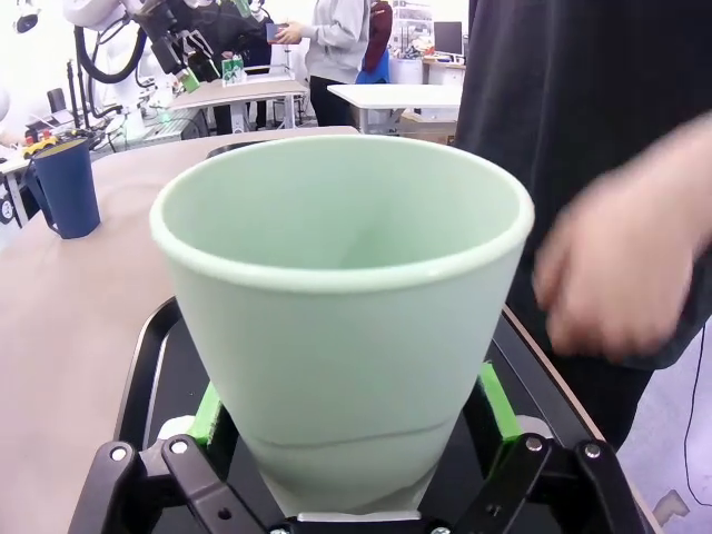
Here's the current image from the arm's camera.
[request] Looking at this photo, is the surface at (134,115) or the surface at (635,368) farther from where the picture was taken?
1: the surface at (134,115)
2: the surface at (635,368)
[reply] 1
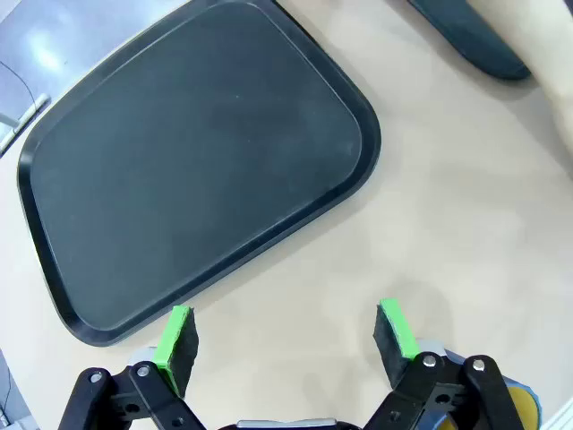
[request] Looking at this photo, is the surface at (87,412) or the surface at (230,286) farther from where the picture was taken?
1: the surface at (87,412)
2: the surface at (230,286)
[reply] 2
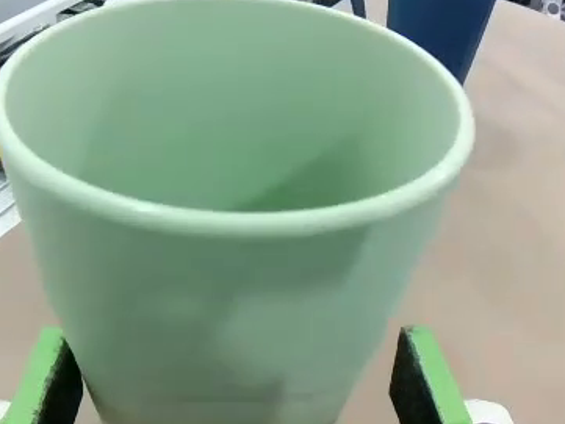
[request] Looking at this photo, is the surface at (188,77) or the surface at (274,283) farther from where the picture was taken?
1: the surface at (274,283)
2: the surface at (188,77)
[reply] 2
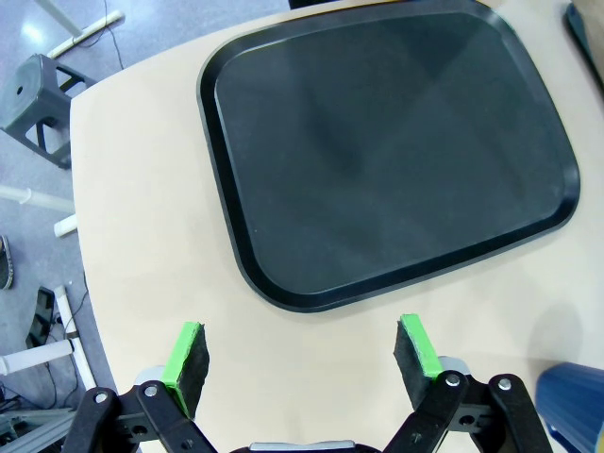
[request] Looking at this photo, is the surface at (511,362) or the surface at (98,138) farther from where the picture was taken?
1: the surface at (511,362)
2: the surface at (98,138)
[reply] 2
